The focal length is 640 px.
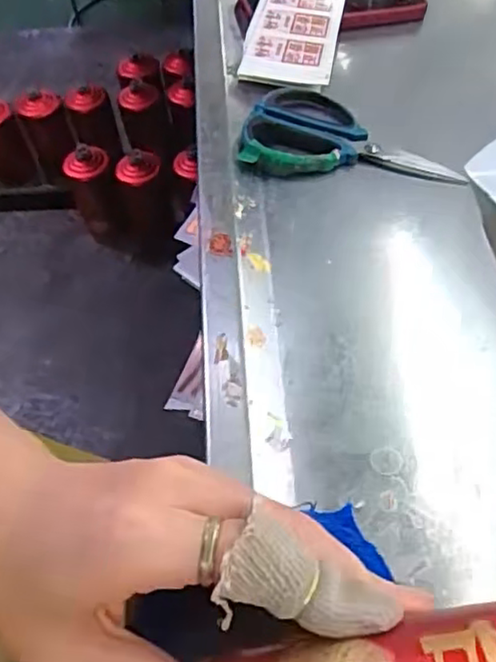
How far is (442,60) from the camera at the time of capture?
3.290ft

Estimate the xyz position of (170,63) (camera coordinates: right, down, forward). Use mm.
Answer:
(-154, -541, 1275)

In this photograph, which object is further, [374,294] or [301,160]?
[301,160]

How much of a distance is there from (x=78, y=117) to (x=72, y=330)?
43.3cm

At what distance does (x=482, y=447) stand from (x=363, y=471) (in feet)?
0.217

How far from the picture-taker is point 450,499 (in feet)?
1.064

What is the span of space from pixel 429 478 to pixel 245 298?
0.491ft

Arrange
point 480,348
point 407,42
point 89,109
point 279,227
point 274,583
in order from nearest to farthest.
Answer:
1. point 274,583
2. point 480,348
3. point 279,227
4. point 407,42
5. point 89,109

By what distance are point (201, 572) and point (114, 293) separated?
98.1 cm

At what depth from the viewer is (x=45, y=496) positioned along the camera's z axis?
0.752ft

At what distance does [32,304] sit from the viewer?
1.183 meters

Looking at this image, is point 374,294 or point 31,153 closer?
point 374,294

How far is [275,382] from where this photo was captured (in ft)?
1.197

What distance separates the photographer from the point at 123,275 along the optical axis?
1.165 meters

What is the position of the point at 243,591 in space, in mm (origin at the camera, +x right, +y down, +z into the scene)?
(-1, 78, 197)

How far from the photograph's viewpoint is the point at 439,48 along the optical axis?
3.223 feet

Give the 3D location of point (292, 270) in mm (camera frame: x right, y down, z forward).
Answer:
(29, -40, 414)

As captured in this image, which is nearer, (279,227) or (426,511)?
(426,511)

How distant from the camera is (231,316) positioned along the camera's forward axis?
1.274 feet

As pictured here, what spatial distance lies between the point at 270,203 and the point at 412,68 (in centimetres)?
73.2

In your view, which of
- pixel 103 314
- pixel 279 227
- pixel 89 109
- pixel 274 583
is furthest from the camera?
pixel 89 109

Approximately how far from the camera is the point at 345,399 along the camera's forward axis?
1.173ft
